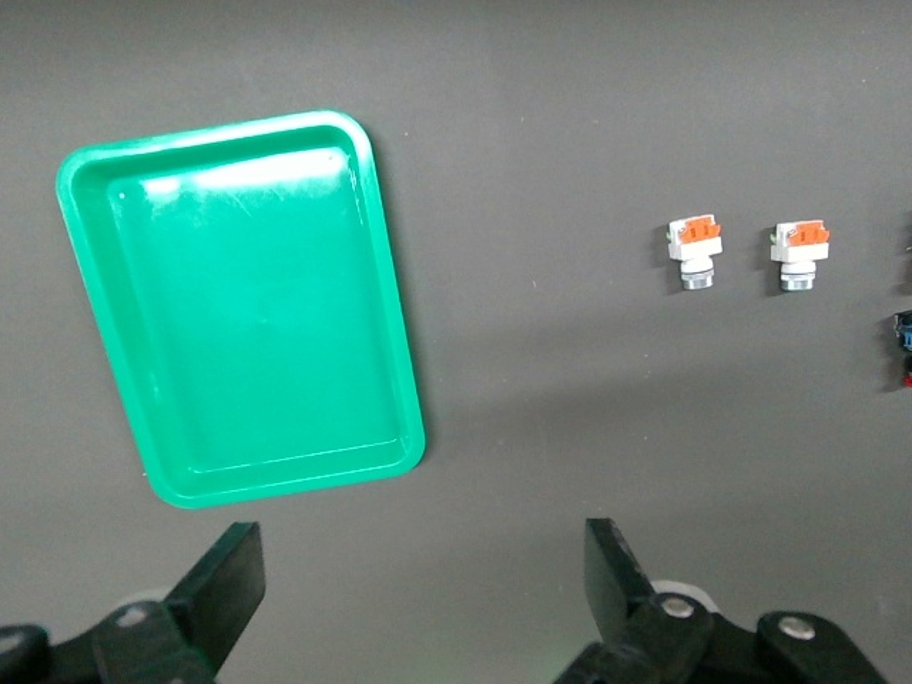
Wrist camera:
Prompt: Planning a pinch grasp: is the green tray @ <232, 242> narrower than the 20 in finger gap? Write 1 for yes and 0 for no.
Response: 1

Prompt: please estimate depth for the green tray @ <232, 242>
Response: 19.6 in

